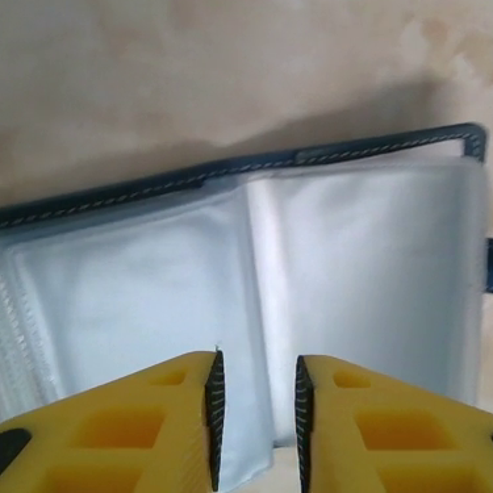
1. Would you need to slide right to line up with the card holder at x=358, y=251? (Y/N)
Y
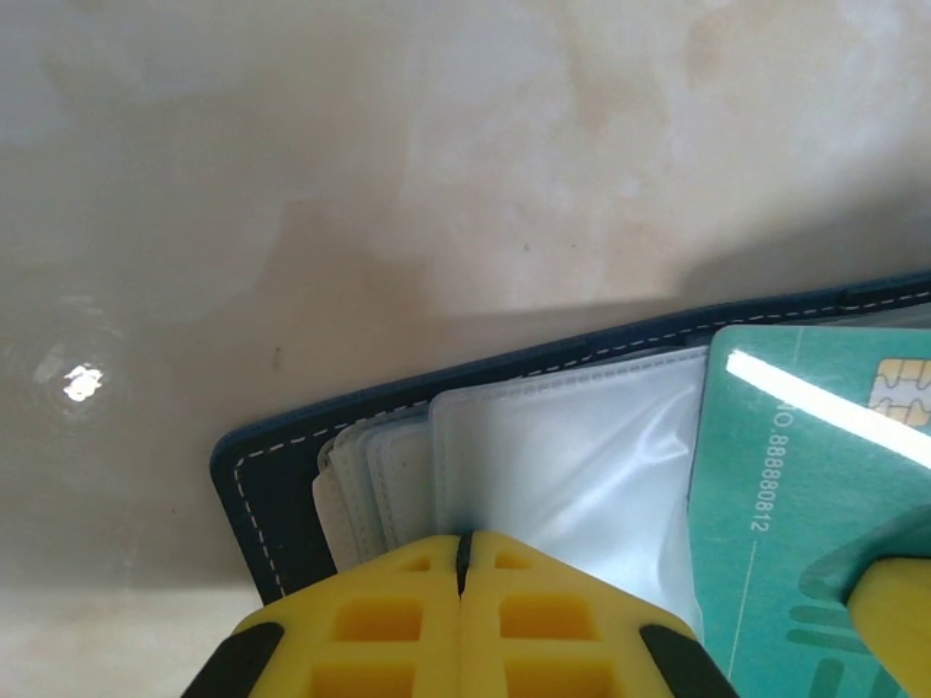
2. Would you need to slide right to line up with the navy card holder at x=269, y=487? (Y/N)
N
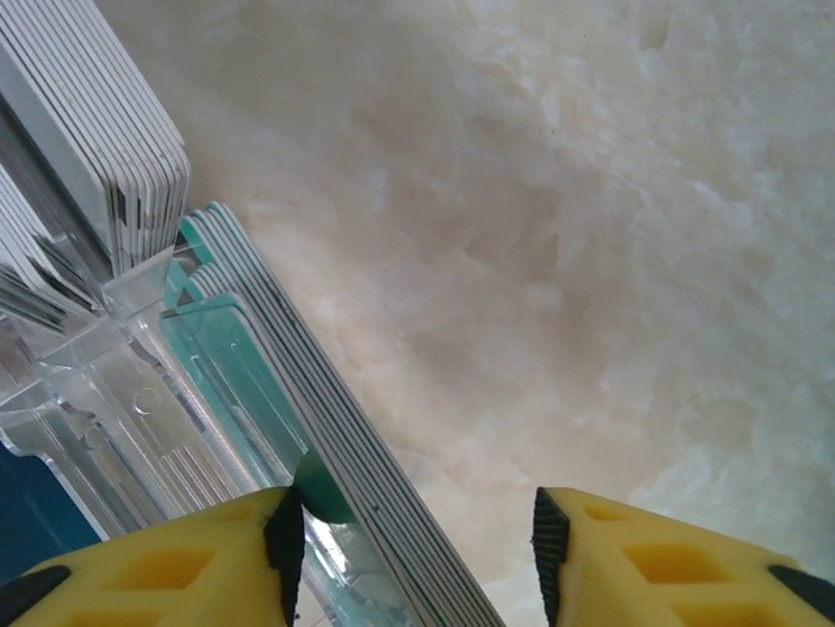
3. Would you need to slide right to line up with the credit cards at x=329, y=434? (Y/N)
N
